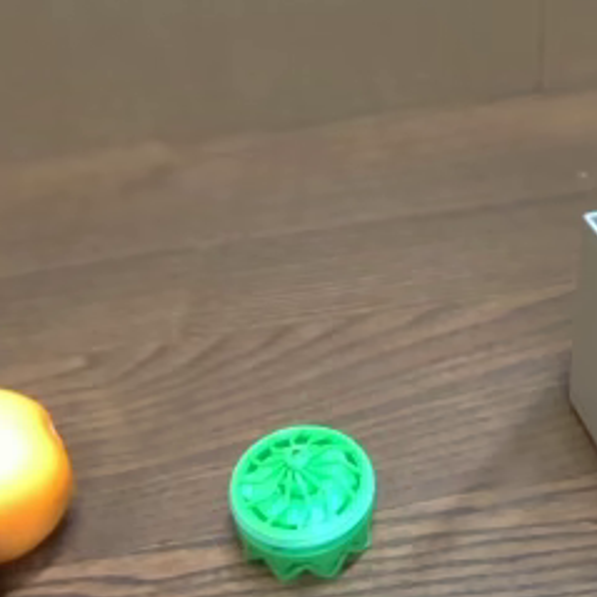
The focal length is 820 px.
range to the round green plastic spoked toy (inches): 11.3
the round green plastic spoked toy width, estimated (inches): 1.9
